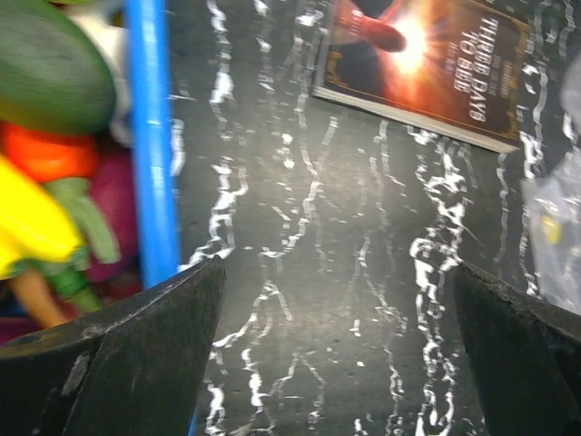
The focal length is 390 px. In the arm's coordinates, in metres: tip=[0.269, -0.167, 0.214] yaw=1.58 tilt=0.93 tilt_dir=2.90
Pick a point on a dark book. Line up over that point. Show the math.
Dark book: at (420, 61)
Going straight down, the gripper lands at: (271, 246)
Gap right in the image ≈ 0.138 m
Gap up in the image ≈ 0.173 m
Image right, in the arm's axes = (cos(yaw), sin(yaw)) = (cos(1.58), sin(1.58)) = (-0.009, 1.000)
Image up, in the arm's axes = (-sin(yaw), cos(yaw)) = (-1.000, -0.009)
Move = gap right * image right + gap up * image up = 0.138 * (-0.009, 1.000) + 0.173 * (-1.000, -0.009) = (-0.174, 0.136) m
New position = tip + move = (0.269, -0.167) + (-0.174, 0.136) = (0.095, -0.031) m
Length of the move = sqrt((-0.174)^2 + 0.136^2) = 0.221 m
Already lined up (within 0.02 m)? 0.221 >= 0.02, so no
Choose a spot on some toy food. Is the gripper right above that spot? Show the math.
Toy food: at (37, 76)
Going straight down, the gripper lands at: (271, 246)
Gap right in the image ≈ -0.120 m
Gap up in the image ≈ 0.084 m
Image right, in the arm's axes = (cos(yaw), sin(yaw)) = (cos(1.58), sin(1.58)) = (-0.009, 1.000)
Image up, in the arm's axes = (-sin(yaw), cos(yaw)) = (-1.000, -0.009)
Move = gap right * image right + gap up * image up = -0.120 * (-0.009, 1.000) + 0.084 * (-1.000, -0.009) = (-0.083, -0.121) m
New position = tip + move = (0.269, -0.167) + (-0.083, -0.121) = (0.186, -0.288) m
Length of the move = sqrt((-0.083)^2 + (-0.121)^2) = 0.147 m
Lined up (within 0.02 m)? 0.147 >= 0.02, so no
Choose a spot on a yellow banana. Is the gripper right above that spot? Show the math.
Yellow banana: at (11, 199)
Going straight down, the gripper lands at: (271, 246)
Gap right in the image ≈ -0.135 m
Gap up in the image ≈ 0.030 m
Image right, in the arm's axes = (cos(yaw), sin(yaw)) = (cos(1.58), sin(1.58)) = (-0.009, 1.000)
Image up, in the arm's axes = (-sin(yaw), cos(yaw)) = (-1.000, -0.009)
Move = gap right * image right + gap up * image up = -0.135 * (-0.009, 1.000) + 0.030 * (-1.000, -0.009) = (-0.029, -0.135) m
New position = tip + move = (0.269, -0.167) + (-0.029, -0.135) = (0.240, -0.302) m
Length of the move = sqrt((-0.029)^2 + (-0.135)^2) = 0.138 m
Lined up (within 0.02 m)? 0.138 >= 0.02, so no
